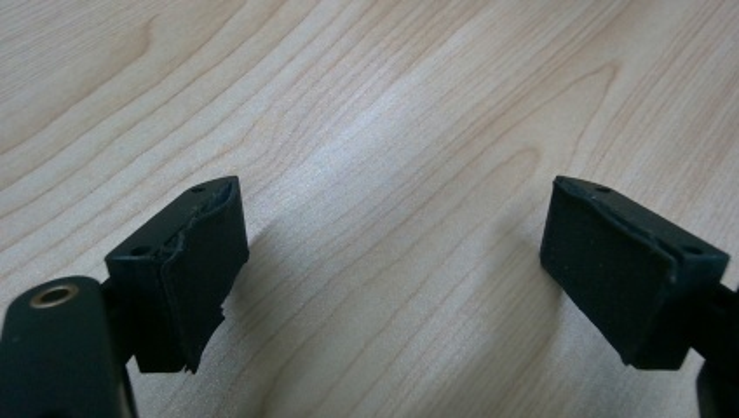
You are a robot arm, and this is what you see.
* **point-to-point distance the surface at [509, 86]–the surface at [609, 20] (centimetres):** 5.5
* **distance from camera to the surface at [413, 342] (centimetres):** 9.5
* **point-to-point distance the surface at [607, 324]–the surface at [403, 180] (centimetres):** 6.2
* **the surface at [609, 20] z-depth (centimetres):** 14.2
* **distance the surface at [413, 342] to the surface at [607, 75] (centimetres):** 11.3
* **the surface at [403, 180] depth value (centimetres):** 11.3
